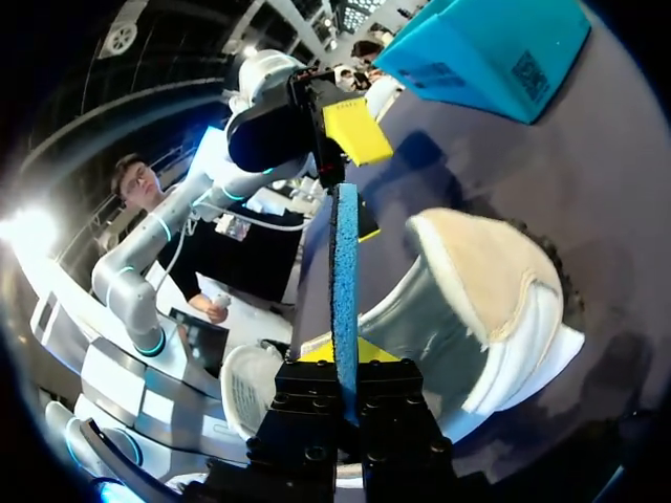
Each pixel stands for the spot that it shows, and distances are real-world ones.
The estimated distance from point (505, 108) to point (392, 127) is 38.8 centimetres.
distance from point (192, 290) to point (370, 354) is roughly 92.2 centimetres
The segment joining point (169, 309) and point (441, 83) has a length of 311.6 centimetres.
